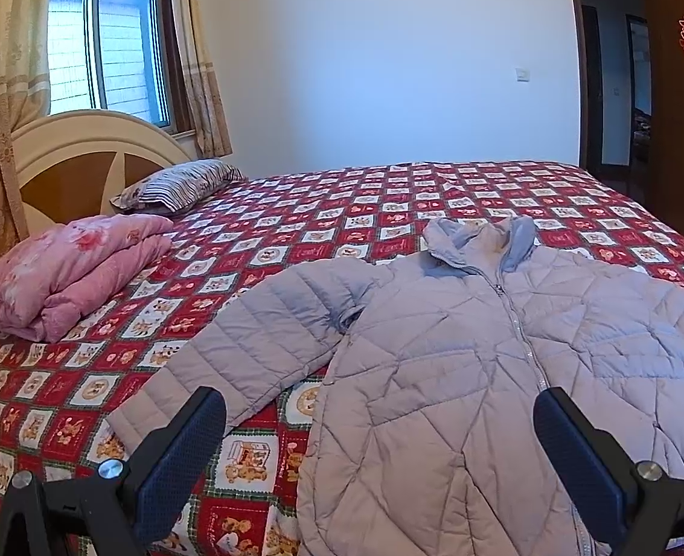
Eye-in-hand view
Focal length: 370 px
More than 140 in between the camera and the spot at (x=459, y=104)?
no
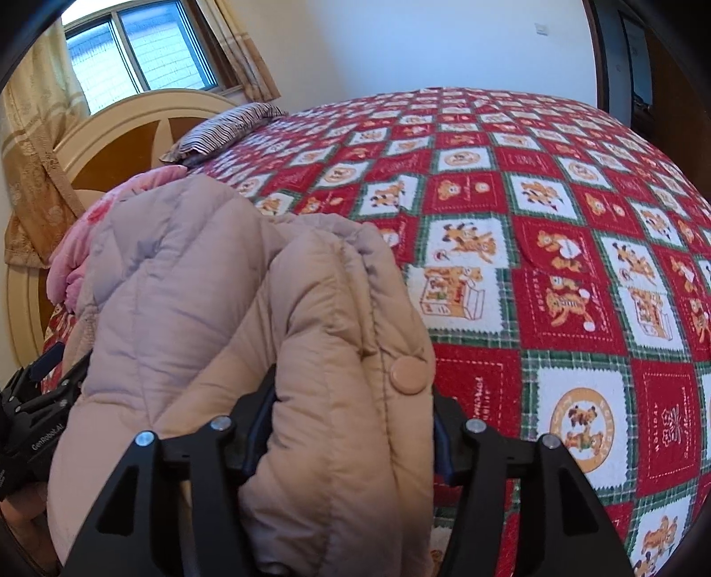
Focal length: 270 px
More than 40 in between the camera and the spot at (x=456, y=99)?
no
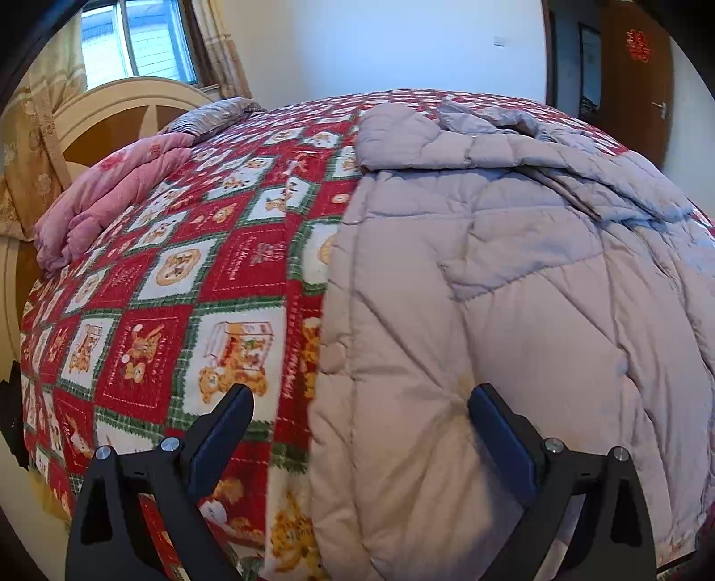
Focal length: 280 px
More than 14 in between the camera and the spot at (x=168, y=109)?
yes
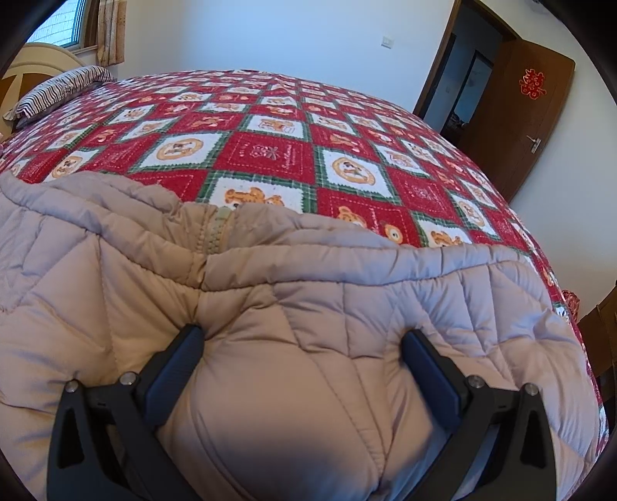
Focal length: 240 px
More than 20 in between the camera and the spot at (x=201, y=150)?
no
